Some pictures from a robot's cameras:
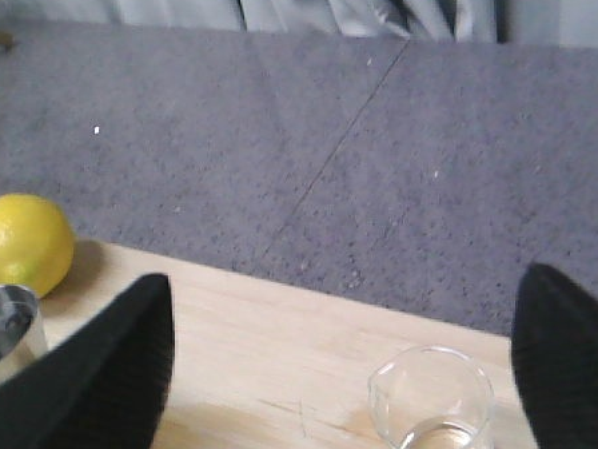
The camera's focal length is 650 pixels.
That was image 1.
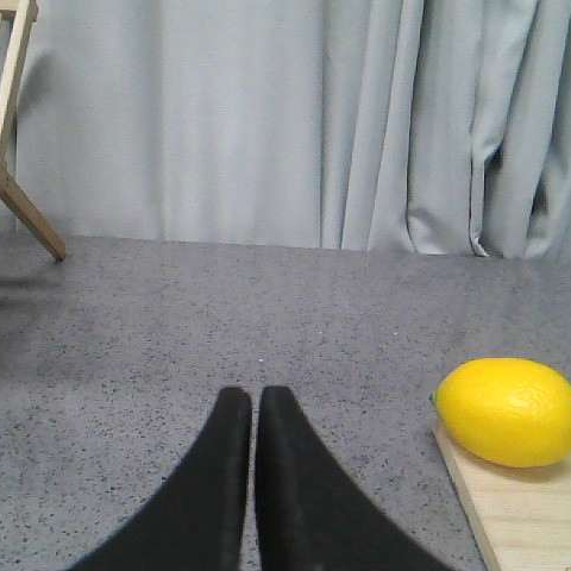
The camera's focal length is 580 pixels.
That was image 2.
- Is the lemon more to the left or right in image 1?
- Left.
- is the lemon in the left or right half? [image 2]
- Right.
